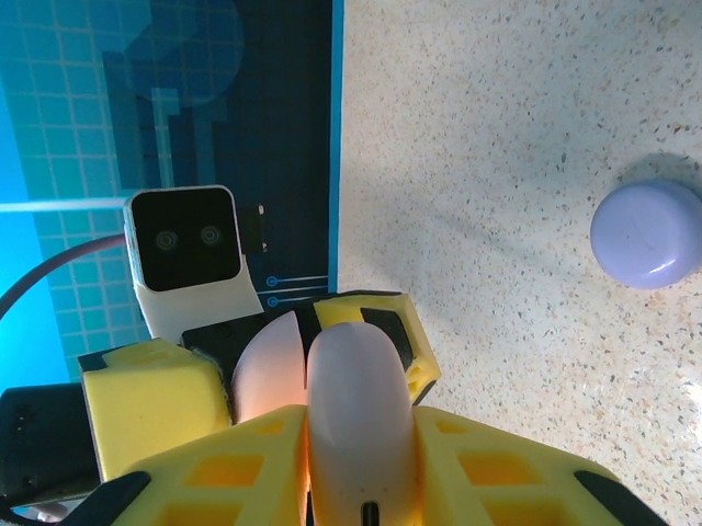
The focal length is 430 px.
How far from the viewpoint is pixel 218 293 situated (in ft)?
0.61

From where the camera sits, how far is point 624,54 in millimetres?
206

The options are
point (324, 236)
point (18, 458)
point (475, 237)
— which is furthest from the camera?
point (324, 236)

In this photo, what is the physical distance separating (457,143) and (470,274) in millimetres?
105

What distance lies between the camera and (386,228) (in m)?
0.48

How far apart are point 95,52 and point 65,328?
1.267ft

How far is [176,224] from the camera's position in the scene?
174 mm

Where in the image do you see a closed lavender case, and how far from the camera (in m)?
[647, 235], 0.182 m

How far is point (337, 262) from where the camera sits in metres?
0.65

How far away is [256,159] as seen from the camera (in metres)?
0.65

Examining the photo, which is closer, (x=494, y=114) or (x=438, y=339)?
(x=494, y=114)

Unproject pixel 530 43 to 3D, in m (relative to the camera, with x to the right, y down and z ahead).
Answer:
(0.109, -0.138, 0.261)

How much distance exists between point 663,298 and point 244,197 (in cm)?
56.7

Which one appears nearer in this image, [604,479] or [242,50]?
[604,479]

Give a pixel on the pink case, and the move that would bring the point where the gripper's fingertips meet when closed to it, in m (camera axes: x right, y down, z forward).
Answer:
(272, 373), offset (-0.026, -0.001, 0.042)

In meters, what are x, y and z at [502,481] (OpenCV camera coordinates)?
(0.025, 0.035, 0.070)

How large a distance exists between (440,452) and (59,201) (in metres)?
0.66

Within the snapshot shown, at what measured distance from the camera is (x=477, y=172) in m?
0.32

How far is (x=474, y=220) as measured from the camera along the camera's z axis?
1.081 ft
